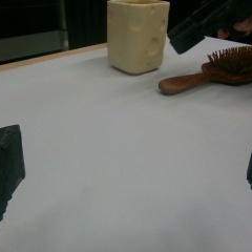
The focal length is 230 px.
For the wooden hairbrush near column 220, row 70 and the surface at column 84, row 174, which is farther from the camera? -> The wooden hairbrush near column 220, row 70
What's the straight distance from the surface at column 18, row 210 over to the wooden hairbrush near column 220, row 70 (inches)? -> ~13.9in
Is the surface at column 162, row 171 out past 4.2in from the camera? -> Yes
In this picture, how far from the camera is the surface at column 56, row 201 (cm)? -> ~17.1cm
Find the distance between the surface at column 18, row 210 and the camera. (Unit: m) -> ~0.163m
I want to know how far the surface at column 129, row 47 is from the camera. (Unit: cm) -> ~36.8cm
